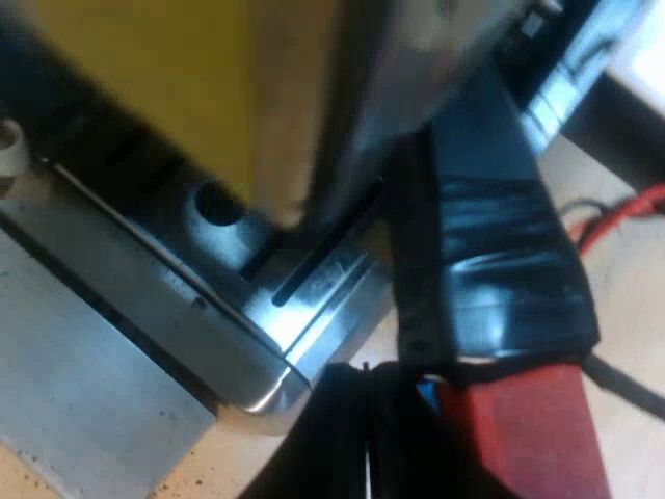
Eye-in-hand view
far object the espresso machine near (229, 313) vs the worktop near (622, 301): The worktop.
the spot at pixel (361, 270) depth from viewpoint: 9 inches.
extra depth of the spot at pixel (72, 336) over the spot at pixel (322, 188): 6 inches.
